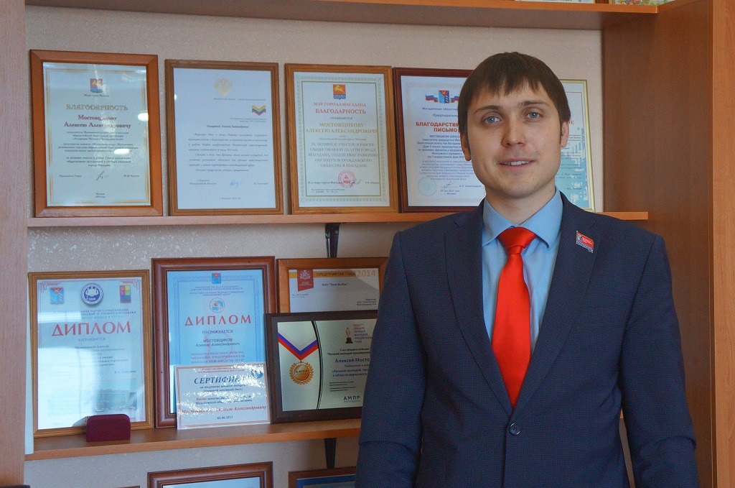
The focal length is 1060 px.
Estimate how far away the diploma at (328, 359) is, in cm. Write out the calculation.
Endpoints: (319, 312), (319, 420)
Real size ≈ 23.2 cm
Apparent size = 420 - 312 = 108 px
Depth = focal length · real size / apparent size = 1060 · 23.2 / 108 = 227.7 cm
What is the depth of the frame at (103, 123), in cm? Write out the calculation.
Endpoints: (95, 52), (95, 216)
Real size ≈ 33.2 cm
Apparent size = 216 - 52 = 164 px
Depth = focal length · real size / apparent size = 1060 · 33.2 / 164 = 214.6 cm
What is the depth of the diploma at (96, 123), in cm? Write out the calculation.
Endpoints: (96, 52), (96, 217)
Real size ≈ 33.3 cm
Apparent size = 217 - 52 = 165 px
Depth = focal length · real size / apparent size = 1060 · 33.3 / 165 = 213.9 cm
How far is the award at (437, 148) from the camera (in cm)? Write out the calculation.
Endpoints: (435, 68), (442, 212)
Real size ≈ 31.9 cm
Apparent size = √((442 - 435)² + (212 - 68)²) = 144 px
Depth = focal length · real size / apparent size = 1060 · 31.9 / 144 = 234.8 cm
